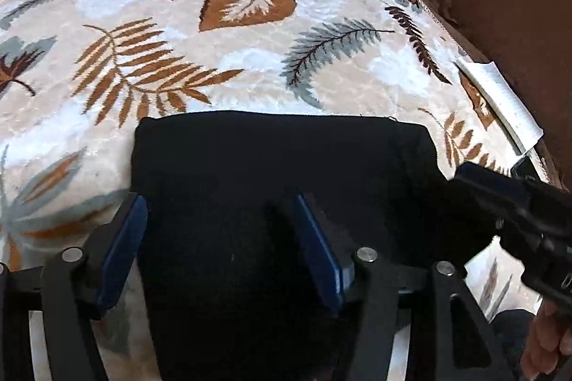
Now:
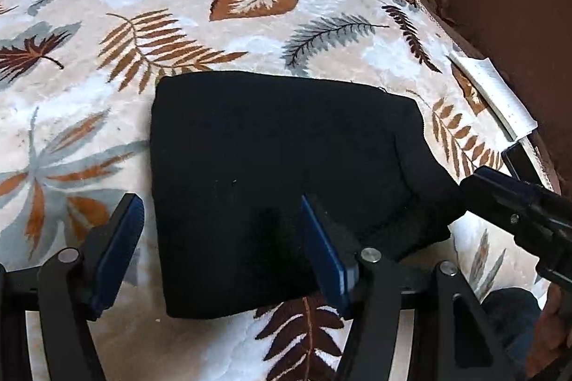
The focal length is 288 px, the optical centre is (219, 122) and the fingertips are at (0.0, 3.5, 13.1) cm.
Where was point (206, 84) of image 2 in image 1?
[195, 126]
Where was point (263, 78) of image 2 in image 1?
[259, 118]
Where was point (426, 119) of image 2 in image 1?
[439, 143]
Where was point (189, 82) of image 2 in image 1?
[175, 123]
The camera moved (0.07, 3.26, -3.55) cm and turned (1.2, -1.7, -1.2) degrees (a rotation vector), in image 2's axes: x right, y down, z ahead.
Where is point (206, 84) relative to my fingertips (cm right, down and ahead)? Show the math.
In image 1: (195, 126)
Lens distortion: small
Without the rotation = (195, 126) rotated by (-1.2, 1.7, 1.2) degrees = (203, 132)
Disparity in y = 132 - 84 = 48 px
Pixels from centre = 132 - 122 = 10 px
Depth = (focal length × move down - pixels from centre × move ahead) / disparity = (288 × 3.26 - 10 × (-3.55)) / 48 = (938.88 - (-35.5)) / 48 = 974.38 / 48 = 20.3 cm
Right of the camera = (x - centre x) × depth / focal length = (206 - 219) × 20.3 / 288 = -0.9 cm
Down from the camera = (y - centre y) × depth / focal length = (84 - 122) × 20.3 / 288 = -2.7 cm
Offset = (right, down, depth) - fingertips = (-0.9, -2.7, 20.3) - (0.0, 3.5, 13.1) = (-0.9, -6.2, 7.2) cm
Between the fingers? no
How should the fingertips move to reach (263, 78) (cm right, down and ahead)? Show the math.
In image 1: (259, 118)
Lens distortion: small
Without the rotation = (259, 118) rotated by (-1.2, 1.7, 1.2) degrees = (268, 125)
Disparity in y = 125 - 78 = 47 px
Pixels from centre = 125 - 122 = 3 px
Depth = (focal length × move down - pixels from centre × move ahead) / disparity = (288 × 3.26 - 3 × (-3.55)) / 47 = (938.88 - (-10.65)) / 47 = 949.53 / 47 = 20.2 cm
Right of the camera = (x - centre x) × depth / focal length = (263 - 219) × 20.2 / 288 = 3.1 cm
Down from the camera = (y - centre y) × depth / focal length = (78 - 122) × 20.2 / 288 = -3.1 cm
Offset = (right, down, depth) - fingertips = (3.1, -3.1, 20.2) - (0.0, 3.5, 13.1) = (3.1, -6.6, 7.1) cm
Between the fingers? no
